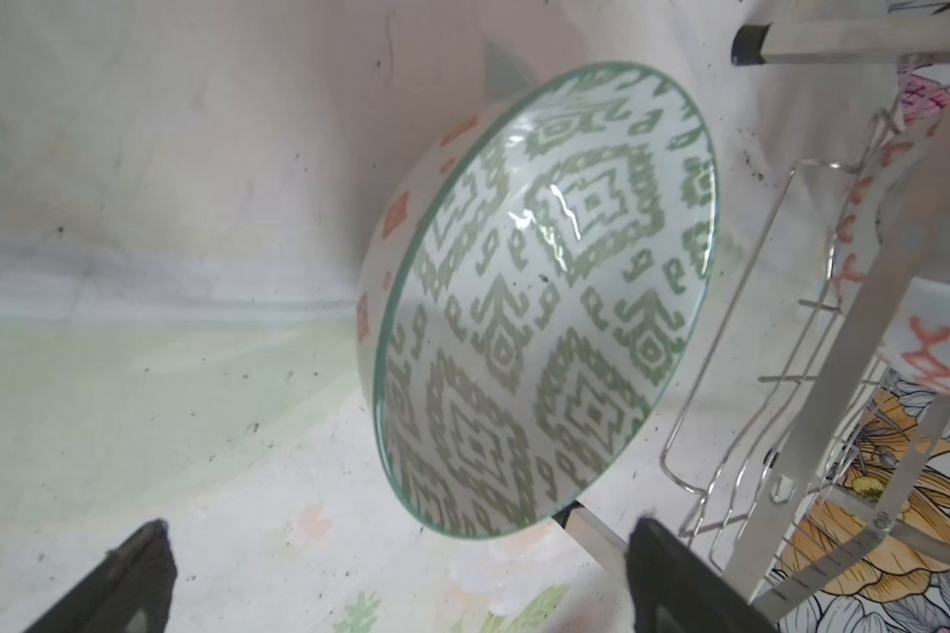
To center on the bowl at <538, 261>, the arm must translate right.
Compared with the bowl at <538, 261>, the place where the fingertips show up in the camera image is lower.
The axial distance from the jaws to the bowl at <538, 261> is 10 cm.
